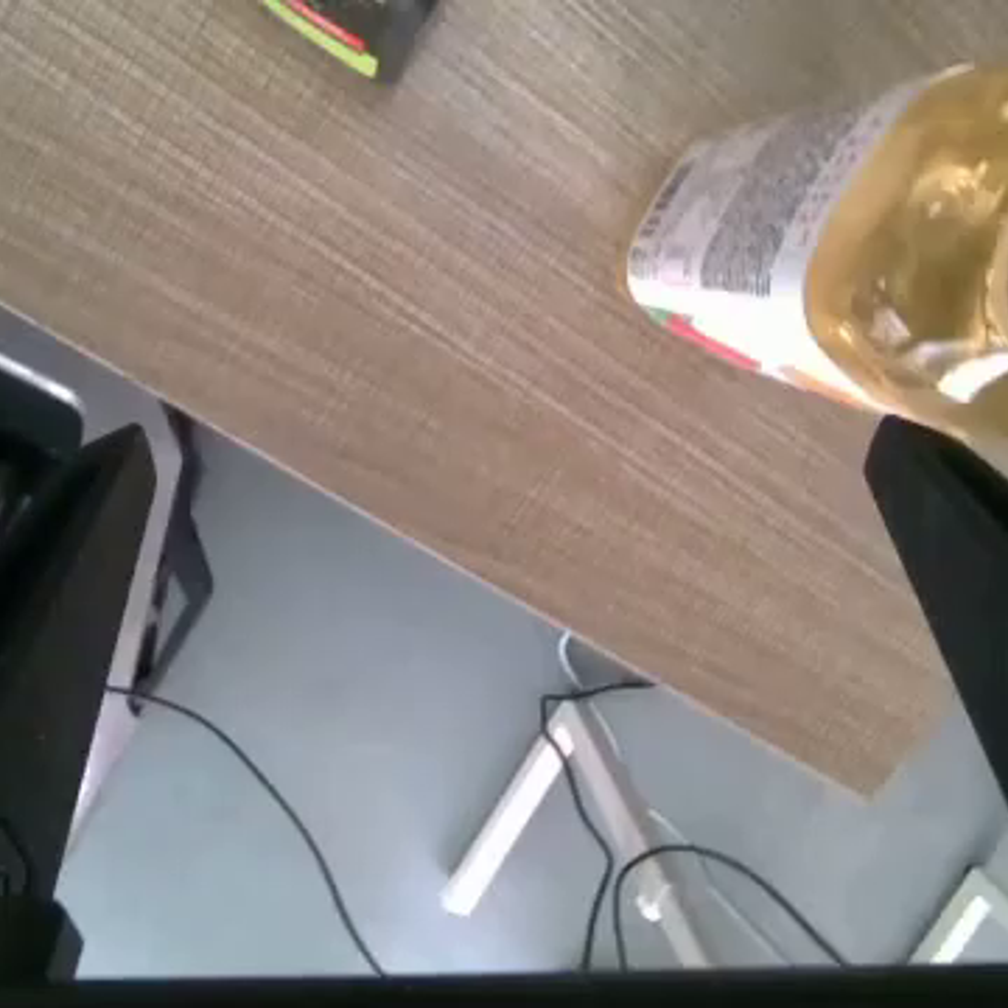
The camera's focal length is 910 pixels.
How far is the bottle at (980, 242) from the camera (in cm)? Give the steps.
True size: about 5.8 cm
Endpoints: (980, 68), (980, 429)
Size in the image = 429 - 68 = 361 px
Depth = focal length * true size / size in the image = 910 * 5.8 / 361 = 14.6 cm
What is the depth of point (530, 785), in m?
1.18
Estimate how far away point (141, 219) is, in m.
0.27
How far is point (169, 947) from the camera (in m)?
1.20
